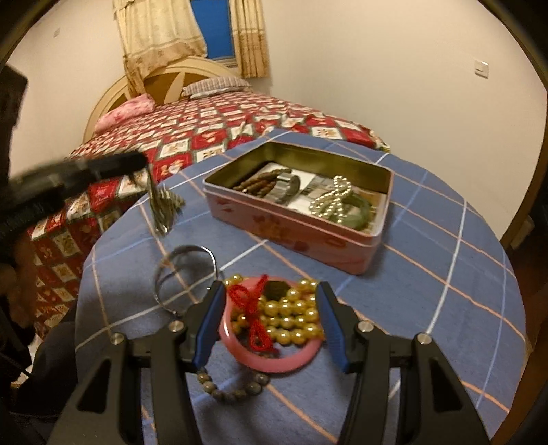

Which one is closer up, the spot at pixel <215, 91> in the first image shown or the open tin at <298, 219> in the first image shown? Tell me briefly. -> The nearer one is the open tin at <298, 219> in the first image shown.
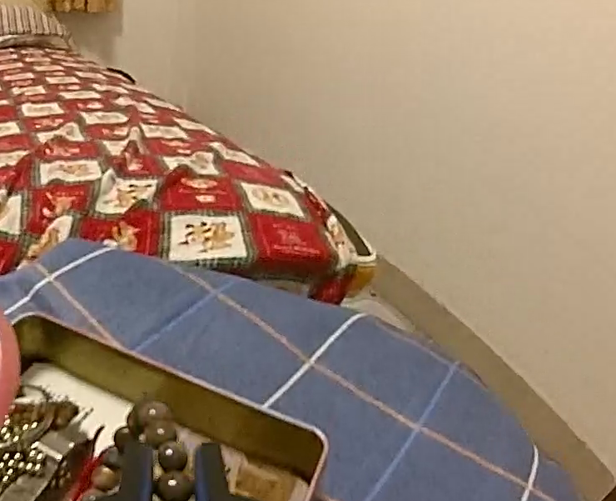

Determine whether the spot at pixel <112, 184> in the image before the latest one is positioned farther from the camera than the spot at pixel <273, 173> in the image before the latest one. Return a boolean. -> true
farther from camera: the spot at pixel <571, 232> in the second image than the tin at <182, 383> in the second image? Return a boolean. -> true
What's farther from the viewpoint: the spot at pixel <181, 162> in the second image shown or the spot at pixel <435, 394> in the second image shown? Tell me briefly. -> The spot at pixel <181, 162> in the second image shown, it's more distant.
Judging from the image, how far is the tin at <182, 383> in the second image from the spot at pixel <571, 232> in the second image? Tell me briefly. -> About 113.5 cm, straight-line.
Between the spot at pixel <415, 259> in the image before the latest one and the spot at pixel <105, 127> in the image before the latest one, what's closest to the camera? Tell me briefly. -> Going with the spot at pixel <415, 259> in the image before the latest one.
